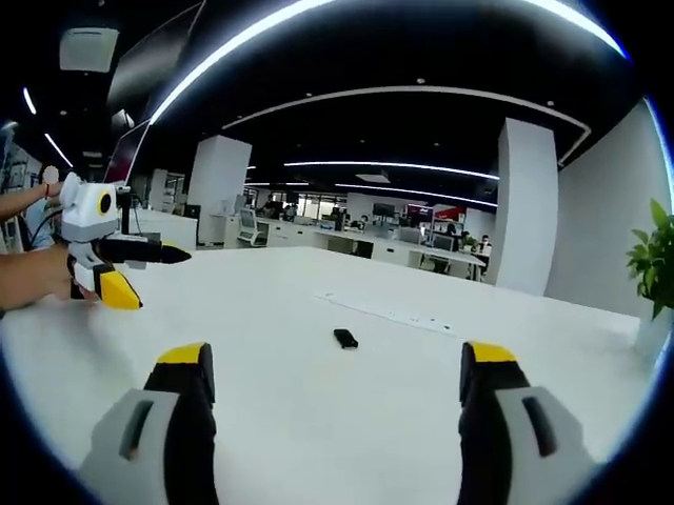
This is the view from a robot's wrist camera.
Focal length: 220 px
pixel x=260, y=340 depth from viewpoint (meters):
0.227
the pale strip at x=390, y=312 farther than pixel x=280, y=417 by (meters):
0.244
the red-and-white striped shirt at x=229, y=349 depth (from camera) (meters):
not in frame
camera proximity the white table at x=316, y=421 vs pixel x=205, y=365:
pixel x=205, y=365
